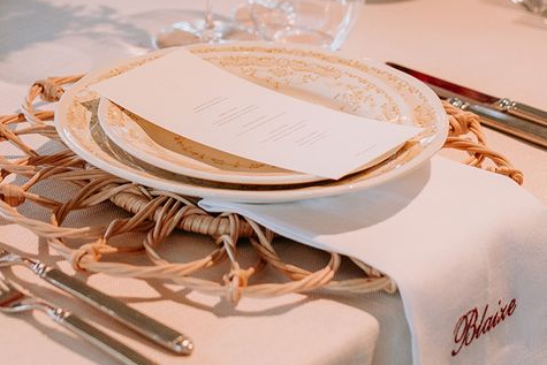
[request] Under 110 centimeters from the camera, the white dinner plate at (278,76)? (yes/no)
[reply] no
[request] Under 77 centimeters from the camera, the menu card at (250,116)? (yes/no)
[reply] no
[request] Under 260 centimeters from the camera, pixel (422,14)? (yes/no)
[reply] yes
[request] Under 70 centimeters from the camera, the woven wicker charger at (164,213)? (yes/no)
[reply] no
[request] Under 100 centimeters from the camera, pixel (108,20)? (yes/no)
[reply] no
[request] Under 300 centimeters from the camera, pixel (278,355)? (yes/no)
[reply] yes
